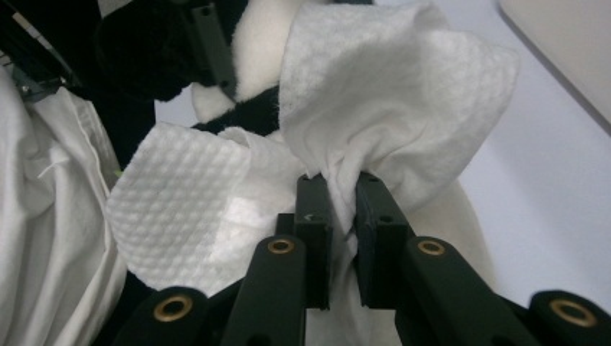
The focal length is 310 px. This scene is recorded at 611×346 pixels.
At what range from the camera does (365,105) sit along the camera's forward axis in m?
0.10

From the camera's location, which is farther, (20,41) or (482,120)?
(20,41)

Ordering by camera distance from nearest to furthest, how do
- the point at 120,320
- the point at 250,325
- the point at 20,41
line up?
1. the point at 250,325
2. the point at 120,320
3. the point at 20,41

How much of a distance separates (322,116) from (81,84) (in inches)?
22.25

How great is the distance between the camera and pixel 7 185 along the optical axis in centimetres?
25.1

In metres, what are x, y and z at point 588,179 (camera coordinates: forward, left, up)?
(0.222, -0.202, -0.004)

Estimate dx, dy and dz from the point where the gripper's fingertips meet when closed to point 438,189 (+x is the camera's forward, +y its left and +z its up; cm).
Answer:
(0.1, -3.9, 0.1)

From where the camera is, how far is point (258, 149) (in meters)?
0.10

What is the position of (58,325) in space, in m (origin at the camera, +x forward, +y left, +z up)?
(0.259, 0.206, -0.126)

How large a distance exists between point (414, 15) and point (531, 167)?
0.21m

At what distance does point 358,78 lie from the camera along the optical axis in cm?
8.8

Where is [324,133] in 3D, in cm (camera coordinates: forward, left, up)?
(10.0, -0.6, 1.3)

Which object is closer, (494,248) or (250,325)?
(250,325)

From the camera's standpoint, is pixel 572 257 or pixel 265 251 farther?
pixel 572 257

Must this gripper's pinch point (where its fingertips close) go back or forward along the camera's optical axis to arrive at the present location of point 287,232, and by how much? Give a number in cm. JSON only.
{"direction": "back", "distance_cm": 2.9}

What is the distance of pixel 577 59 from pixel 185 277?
0.31 meters

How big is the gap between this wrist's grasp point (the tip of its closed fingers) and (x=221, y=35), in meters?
0.08

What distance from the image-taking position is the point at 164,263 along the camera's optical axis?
3.99 inches

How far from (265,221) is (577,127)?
0.27m

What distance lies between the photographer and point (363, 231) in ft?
0.27

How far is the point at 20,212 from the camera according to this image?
0.25 m

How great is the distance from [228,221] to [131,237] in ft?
0.10

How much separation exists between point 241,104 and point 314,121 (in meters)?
0.07

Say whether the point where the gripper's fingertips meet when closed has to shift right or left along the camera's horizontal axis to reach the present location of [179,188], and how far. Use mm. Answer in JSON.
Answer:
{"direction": "left", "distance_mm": 48}

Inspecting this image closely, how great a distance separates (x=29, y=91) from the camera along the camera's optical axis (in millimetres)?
1251

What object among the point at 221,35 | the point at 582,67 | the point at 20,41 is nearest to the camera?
the point at 221,35

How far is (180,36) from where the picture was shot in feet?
0.50
